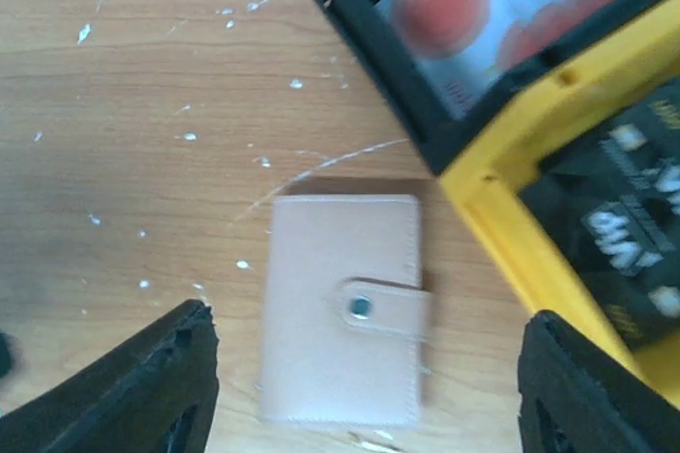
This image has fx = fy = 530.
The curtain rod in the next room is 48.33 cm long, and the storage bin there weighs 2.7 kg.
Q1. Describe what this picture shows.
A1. A pale, rectangular case with a snap strap lies on a scuffed wooden surface between two dark gripper fingers, with a yellow-framed object and a black-edged object with red shapes at the upper right.

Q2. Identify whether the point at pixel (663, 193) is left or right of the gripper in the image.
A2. Right, no doubt.

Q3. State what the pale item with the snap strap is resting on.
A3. It is resting on a scuffed wooden surface.

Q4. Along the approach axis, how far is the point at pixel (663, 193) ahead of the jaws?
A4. That'd be 129 mm.

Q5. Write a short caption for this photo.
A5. Pale snap-strap case on scuffed wood

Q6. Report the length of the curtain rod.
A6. The curtain rod is 48.33 cm long.

